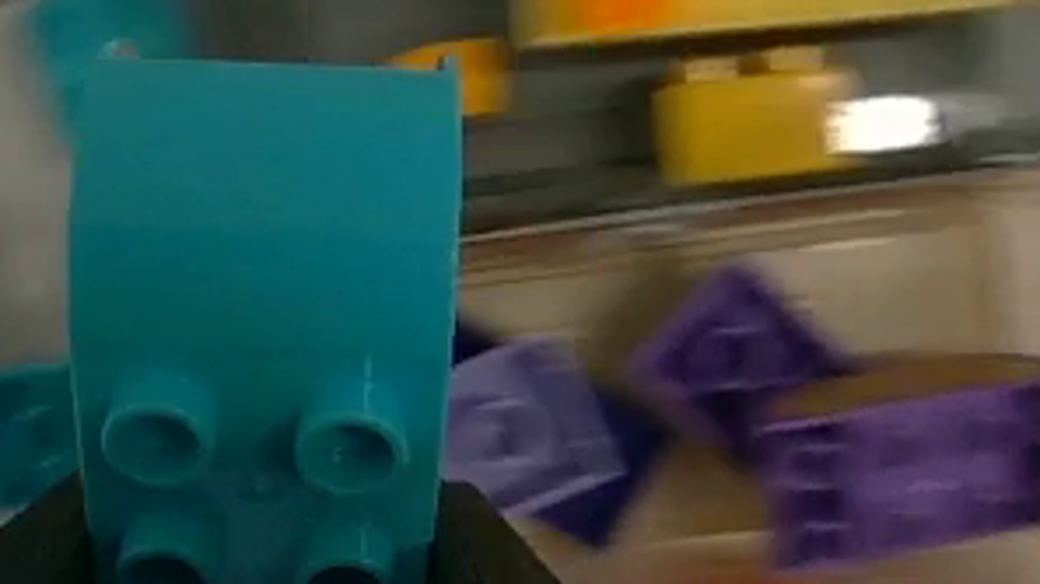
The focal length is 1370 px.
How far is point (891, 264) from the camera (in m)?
0.294
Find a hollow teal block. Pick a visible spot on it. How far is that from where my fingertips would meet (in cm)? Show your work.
Where the fingertips would meet: at (263, 504), depth: about 14.9 cm
Hollow teal block: at (264, 211), depth: about 11.1 cm
Forward = object depth - fingertip depth = 11.1 - 14.9 = -3.8 cm
Right of the fingertips: about 0.2 cm
Down from the fingertips: about -2.8 cm
Total distance = sqrt(forward^2 + right^2 + down^2) = sqrt((-3.8)^2 + 0.2^2 + (-2.8)^2) = 4.7 cm
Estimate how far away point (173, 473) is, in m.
0.116
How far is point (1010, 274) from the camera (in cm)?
29.1
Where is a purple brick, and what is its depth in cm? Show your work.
Location: (733, 351)
Opposite edges: (680, 425), (791, 308)
Size in pixels = sqrt((791 - 680)^2 + (425 - 308)^2) = 161 px
True size: about 3.2 cm
Depth = focal length * true size / size in pixels = 1370 * 3.2 / 161 = 27.2 cm
